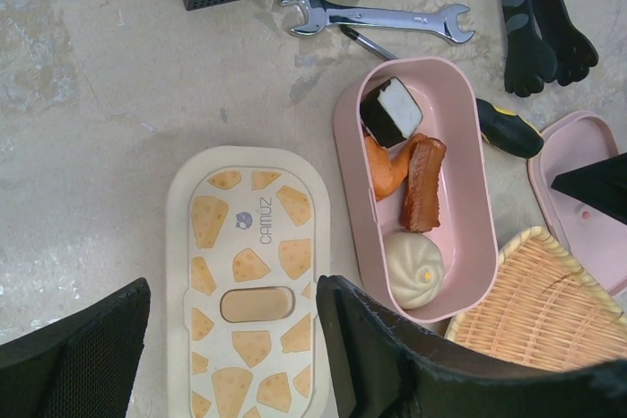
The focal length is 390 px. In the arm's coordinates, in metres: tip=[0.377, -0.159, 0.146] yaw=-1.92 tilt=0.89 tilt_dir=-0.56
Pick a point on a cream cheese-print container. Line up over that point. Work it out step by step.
Cream cheese-print container: pixel (248, 201)
Where the gripper would land: (213, 263)
Offset right in the picture ≈ 0.021 m
Offset up in the picture ≈ 0.036 m
Picture right, in the arm's axes = (cos(yaw), sin(yaw)) = (cos(-1.92), sin(-1.92)) = (-0.342, -0.940)
Picture up, in the arm's axes = (-sin(yaw), cos(yaw)) = (0.940, -0.342)
Move = offset right × picture right + offset up × picture up = 0.021 × (-0.342, -0.940) + 0.036 × (0.940, -0.342) = (0.027, -0.032) m
Target = tip + move = (0.377, -0.159) + (0.027, -0.032) = (0.404, -0.191) m
Distance to move = √(0.027² + (-0.032)²) = 0.042 m
Lined up before moving (within 0.02 m)? 0.042 ≥ 0.02, so no
